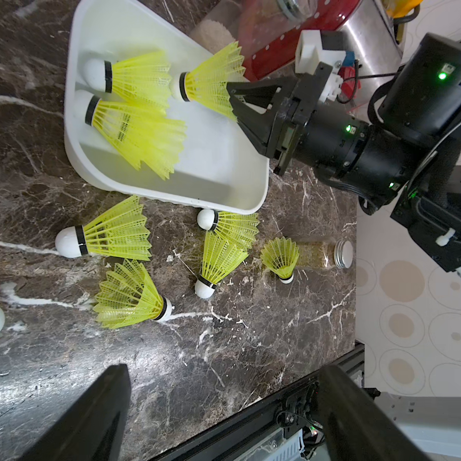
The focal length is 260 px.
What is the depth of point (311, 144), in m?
0.249
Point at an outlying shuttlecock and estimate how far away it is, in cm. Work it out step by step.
Location: (278, 255)
Edges: (267, 241), (294, 268)
Apparent size = √((294 - 267)² + (268 - 241)²) = 38 px
True size ≈ 6.2 cm
Depth = focal length × true size / apparent size = 260 × 6.2 / 38 = 42.4 cm
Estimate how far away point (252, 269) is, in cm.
43.0
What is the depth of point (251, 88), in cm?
27.3
